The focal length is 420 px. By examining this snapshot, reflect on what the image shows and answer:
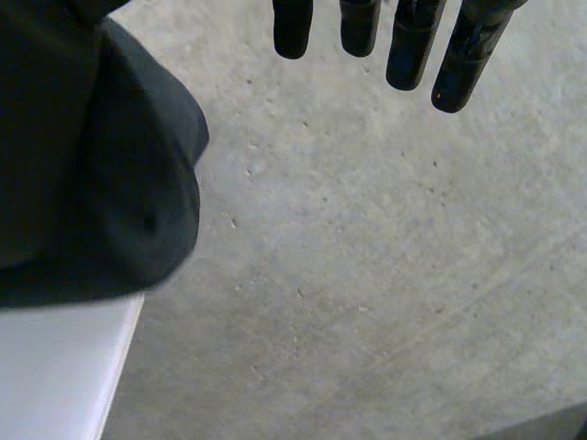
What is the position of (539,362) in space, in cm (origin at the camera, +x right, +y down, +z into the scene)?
(47.0, 27.3, 82.0)

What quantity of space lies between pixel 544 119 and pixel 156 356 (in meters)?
0.704

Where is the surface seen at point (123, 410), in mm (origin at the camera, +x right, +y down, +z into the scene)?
(-326, 366, 794)

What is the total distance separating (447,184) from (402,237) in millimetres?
102

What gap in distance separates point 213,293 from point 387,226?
0.289 meters

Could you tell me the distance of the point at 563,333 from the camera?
0.783 metres

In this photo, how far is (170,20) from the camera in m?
0.451

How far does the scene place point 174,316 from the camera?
0.679 metres

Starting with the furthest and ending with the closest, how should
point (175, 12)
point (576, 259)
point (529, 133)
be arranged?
point (576, 259) > point (529, 133) > point (175, 12)

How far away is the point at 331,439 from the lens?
2.949ft

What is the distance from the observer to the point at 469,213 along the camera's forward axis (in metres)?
0.625

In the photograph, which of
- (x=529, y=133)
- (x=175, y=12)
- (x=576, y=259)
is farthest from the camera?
(x=576, y=259)

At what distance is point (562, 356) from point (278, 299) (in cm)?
56.8

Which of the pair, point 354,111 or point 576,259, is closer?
point 354,111

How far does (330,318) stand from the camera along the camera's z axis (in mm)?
711

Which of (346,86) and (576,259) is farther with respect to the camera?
(576,259)

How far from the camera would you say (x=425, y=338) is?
2.486 ft

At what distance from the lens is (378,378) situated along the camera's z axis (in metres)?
0.804

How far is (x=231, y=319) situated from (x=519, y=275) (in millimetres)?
480

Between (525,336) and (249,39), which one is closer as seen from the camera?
(249,39)

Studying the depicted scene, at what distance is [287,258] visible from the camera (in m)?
0.637

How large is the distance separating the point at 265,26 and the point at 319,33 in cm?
6.4

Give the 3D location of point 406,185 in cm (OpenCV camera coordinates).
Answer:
(15.8, -4.9, 59.1)
